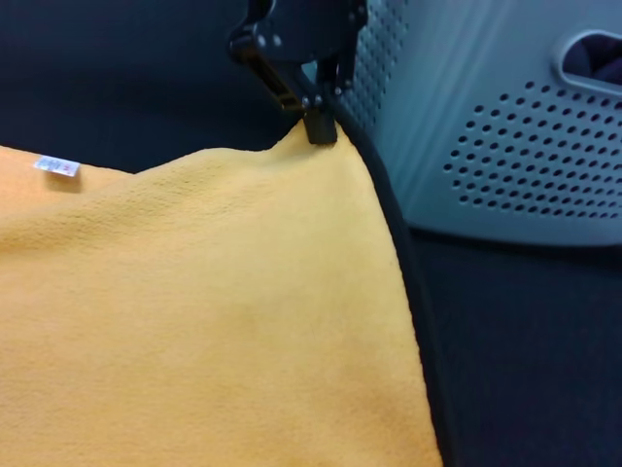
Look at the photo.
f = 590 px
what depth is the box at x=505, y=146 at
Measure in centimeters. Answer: Maybe 36.2 centimeters.
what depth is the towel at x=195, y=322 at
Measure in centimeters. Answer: Maybe 29.5 centimeters.
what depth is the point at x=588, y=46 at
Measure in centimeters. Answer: Maybe 31.9 centimeters.
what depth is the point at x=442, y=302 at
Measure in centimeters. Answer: Maybe 35.6 centimeters.
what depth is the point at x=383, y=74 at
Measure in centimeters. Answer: Maybe 38.1 centimeters.
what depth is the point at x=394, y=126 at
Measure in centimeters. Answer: Maybe 37.7 centimeters.
